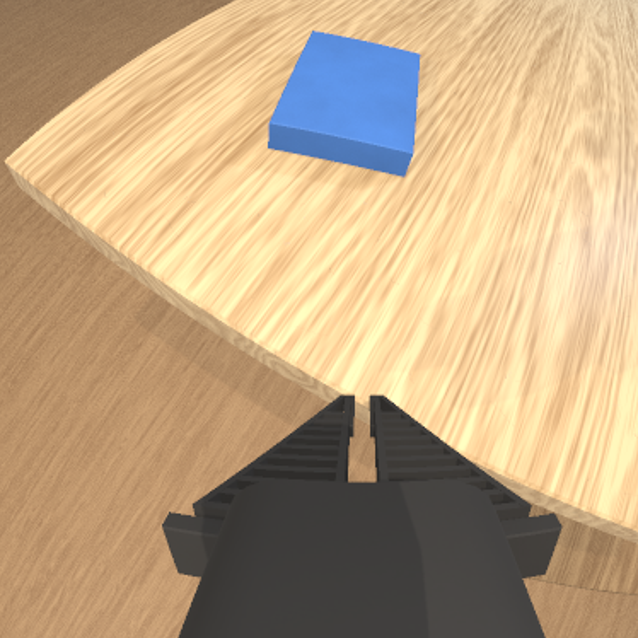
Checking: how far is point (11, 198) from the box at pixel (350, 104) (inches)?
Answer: 52.8
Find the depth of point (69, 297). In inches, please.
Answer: 39.2
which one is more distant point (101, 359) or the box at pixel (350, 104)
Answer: point (101, 359)
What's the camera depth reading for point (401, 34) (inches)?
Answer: 12.2
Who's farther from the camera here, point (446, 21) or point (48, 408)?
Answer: point (48, 408)
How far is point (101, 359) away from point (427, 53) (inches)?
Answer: 37.1
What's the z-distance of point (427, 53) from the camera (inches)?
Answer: 11.9
